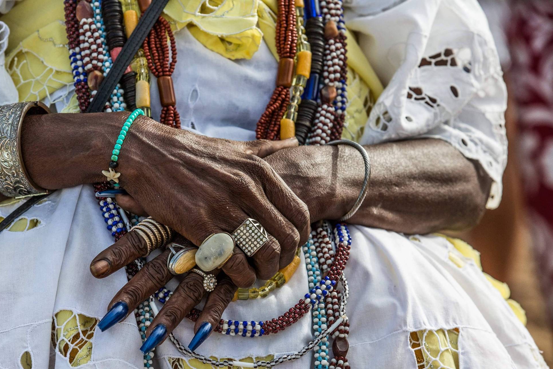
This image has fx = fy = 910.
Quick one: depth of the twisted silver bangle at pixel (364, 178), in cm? about 69.1cm
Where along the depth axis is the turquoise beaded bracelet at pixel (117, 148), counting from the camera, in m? about 0.629m
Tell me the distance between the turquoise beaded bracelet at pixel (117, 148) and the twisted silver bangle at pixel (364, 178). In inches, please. about 7.6in
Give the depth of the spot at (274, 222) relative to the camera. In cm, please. about 63.0cm
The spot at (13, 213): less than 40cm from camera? no
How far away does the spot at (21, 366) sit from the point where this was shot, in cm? about 59.9cm
